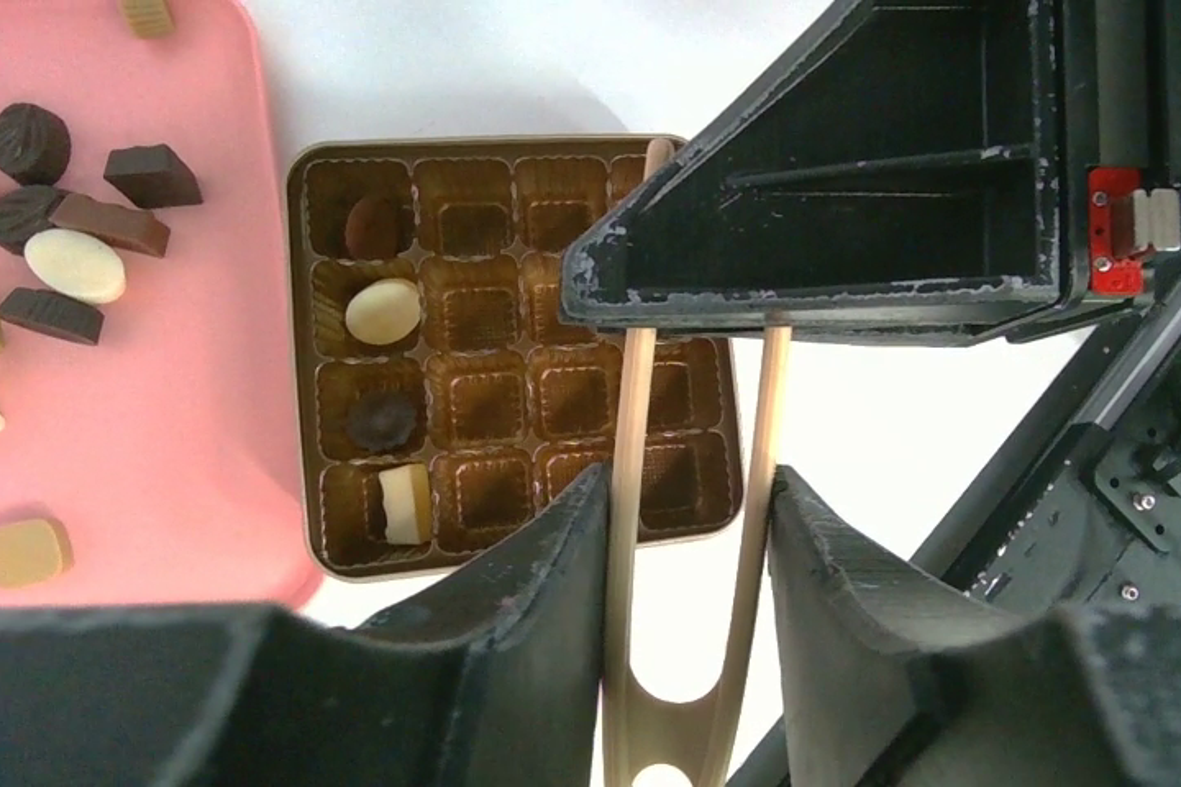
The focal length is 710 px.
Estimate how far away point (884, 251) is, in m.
0.123
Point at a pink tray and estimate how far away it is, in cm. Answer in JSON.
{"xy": [150, 438], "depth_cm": 31.6}
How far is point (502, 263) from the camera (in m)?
0.309
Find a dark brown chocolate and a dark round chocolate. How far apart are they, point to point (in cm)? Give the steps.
Dark brown chocolate: at (150, 176), depth ≈ 30.2 cm
Dark round chocolate: at (35, 138), depth ≈ 30.7 cm
Offset across the image ≈ 5.6 cm
Depth offset = 30.7 - 30.2 = 0.5 cm
Straight-line distance = √(offset across the image² + depth offset²) = √(5.6² + 0.5²) = 5.6 cm
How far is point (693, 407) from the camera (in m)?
0.320
